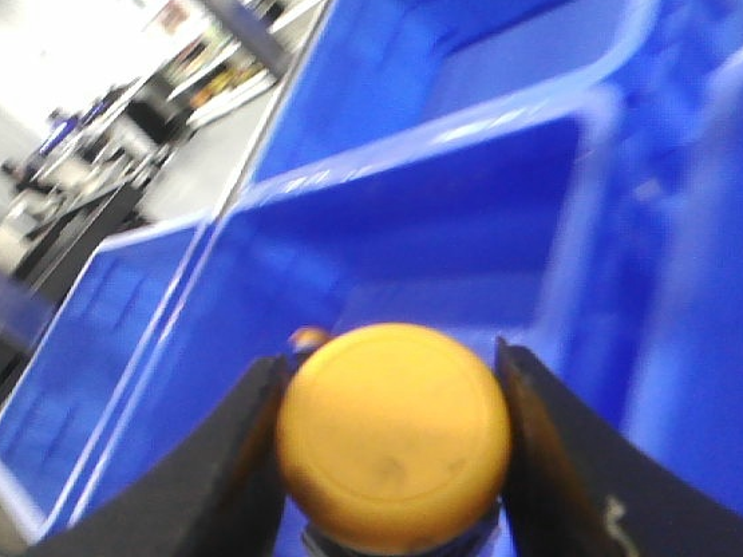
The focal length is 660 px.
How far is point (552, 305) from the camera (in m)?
0.28
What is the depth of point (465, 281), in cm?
57.3
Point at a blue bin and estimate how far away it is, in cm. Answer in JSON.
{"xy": [36, 446], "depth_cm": 90.3}
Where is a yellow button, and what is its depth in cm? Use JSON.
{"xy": [392, 433], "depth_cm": 9.9}
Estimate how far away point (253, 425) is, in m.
0.09
